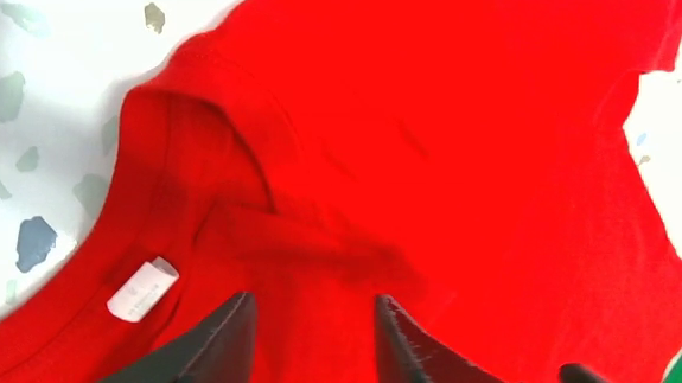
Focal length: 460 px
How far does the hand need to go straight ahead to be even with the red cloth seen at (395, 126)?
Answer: Approximately 10.7 centimetres
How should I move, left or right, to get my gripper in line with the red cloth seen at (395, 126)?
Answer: Right
